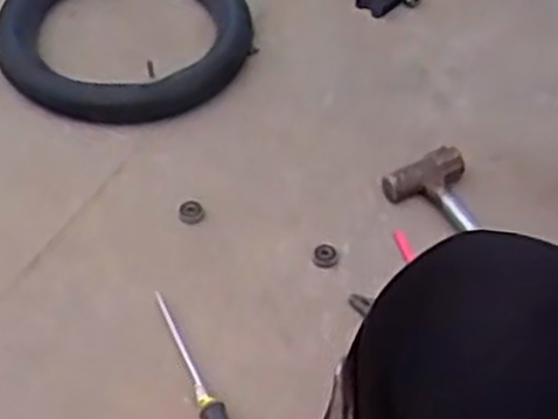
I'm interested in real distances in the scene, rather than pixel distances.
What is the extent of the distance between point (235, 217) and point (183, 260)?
87 millimetres

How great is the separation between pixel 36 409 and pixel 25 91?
0.437 metres

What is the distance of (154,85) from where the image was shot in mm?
1115

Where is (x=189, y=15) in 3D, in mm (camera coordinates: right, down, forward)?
(-123, -268, 1260)

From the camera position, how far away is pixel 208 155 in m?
1.081

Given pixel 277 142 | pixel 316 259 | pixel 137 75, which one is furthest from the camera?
pixel 137 75

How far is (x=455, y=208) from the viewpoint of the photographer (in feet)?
3.368

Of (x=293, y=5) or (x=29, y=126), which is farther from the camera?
(x=293, y=5)

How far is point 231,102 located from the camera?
113.3cm

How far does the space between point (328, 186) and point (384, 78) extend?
0.645 feet

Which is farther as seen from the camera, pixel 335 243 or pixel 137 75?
pixel 137 75

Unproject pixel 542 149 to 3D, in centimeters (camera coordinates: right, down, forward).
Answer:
(32.4, -7.3, 110.3)

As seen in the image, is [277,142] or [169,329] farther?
[277,142]

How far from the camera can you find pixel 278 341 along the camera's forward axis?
3.041 ft

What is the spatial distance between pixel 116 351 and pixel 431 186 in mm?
401

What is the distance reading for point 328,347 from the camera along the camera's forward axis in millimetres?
911

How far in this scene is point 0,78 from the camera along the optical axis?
115.4cm

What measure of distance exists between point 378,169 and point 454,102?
0.160m

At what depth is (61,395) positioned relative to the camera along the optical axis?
2.936 ft

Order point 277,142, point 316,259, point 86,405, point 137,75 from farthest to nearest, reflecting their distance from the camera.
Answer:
point 137,75
point 277,142
point 316,259
point 86,405

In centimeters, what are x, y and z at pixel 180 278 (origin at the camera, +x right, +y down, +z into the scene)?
(-10.6, 7.4, 97.5)

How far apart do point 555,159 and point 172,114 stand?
47.3 cm

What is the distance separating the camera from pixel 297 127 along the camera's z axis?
112.3 cm
